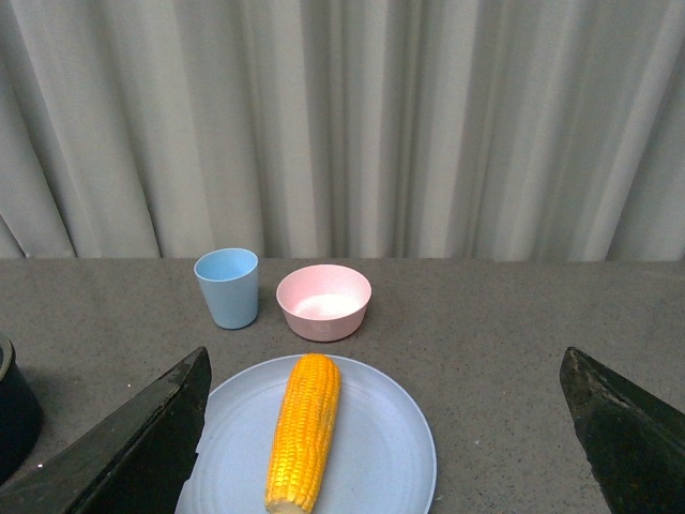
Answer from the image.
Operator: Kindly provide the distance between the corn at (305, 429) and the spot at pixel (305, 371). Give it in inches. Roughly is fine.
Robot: approx. 3 in
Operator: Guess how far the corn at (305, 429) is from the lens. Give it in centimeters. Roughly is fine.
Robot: approx. 36 cm
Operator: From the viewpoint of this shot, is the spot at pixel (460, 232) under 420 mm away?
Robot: nope
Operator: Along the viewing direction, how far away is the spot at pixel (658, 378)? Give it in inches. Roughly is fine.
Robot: approx. 18 in
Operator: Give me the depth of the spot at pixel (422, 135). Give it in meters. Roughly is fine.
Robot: approx. 0.64 m
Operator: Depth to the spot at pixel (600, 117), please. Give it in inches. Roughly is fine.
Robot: approx. 24 in
